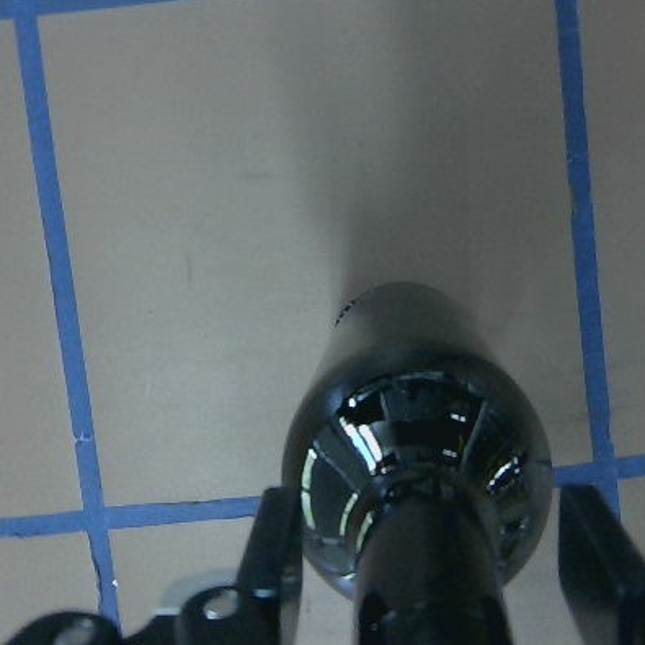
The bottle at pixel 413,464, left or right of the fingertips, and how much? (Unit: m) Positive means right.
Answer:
-0.002
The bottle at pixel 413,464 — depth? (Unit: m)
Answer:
0.184
